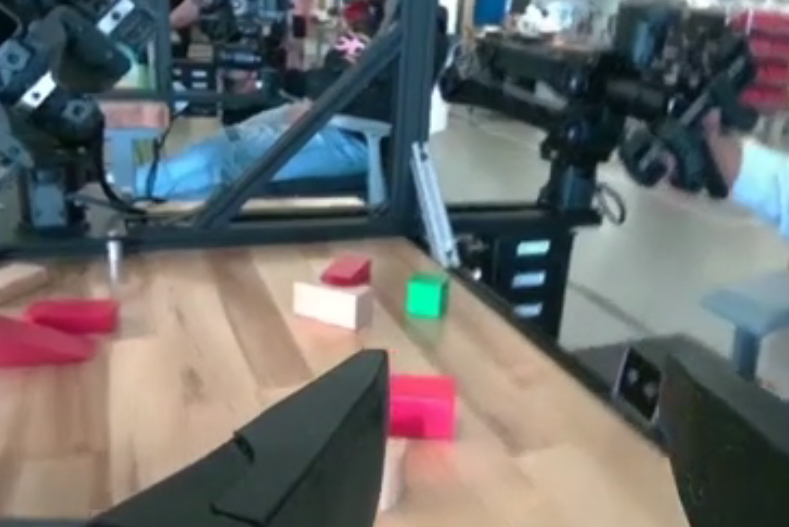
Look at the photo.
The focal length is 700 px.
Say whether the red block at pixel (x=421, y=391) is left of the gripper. Yes
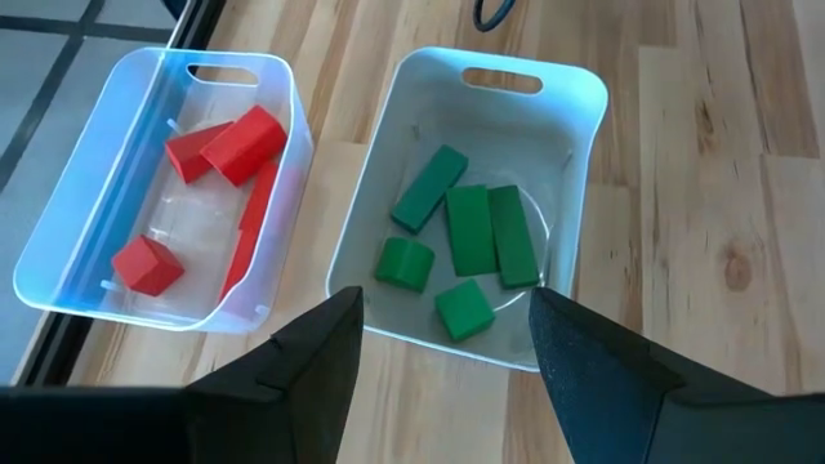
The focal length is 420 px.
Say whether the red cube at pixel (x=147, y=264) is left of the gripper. Yes
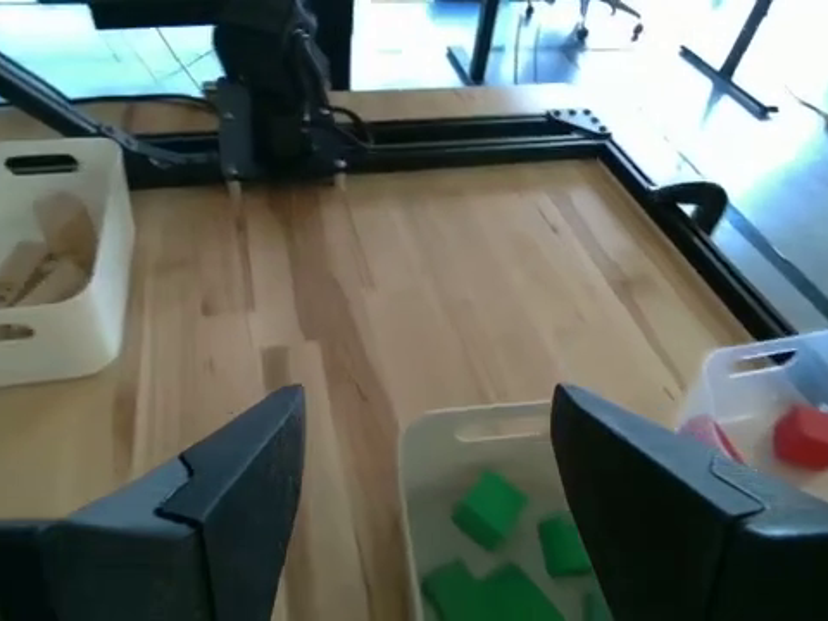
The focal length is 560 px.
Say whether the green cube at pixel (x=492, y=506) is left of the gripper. No
